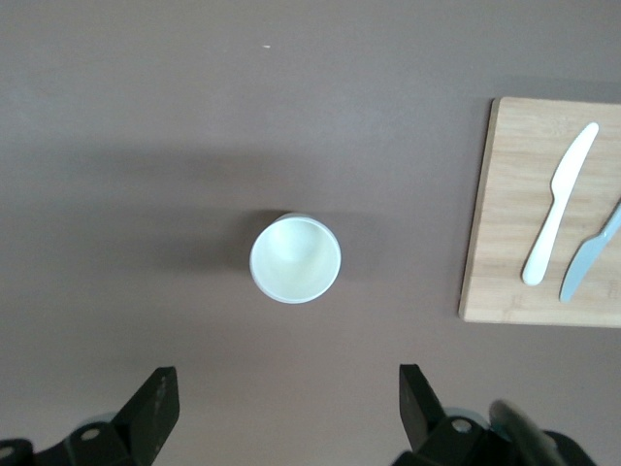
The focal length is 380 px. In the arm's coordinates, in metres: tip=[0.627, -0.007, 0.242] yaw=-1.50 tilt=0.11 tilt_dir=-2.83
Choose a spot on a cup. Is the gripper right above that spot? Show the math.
Cup: at (296, 251)
Going straight down, the gripper lands at: (294, 242)
Error right in the picture: about 0.002 m
Error up in the picture: about -0.011 m
Picture right, in the arm's axes = (cos(yaw), sin(yaw)) = (cos(-1.50), sin(-1.50)) = (0.071, -0.997)
Picture up, in the arm's axes = (-sin(yaw), cos(yaw)) = (0.997, 0.071)
Move = error right * picture right + error up * picture up = 0.002 * (0.071, -0.997) + (-0.011) * (0.997, 0.071) = (-0.011, -0.003) m
Target = tip + move = (0.627, -0.007) + (-0.011, -0.003) = (0.616, -0.010) m
Distance to move = sqrt((-0.011)^2 + (-0.003)^2) = 0.011 m
Lined up (within 0.02 m)? 0.011 < 0.02, so yes
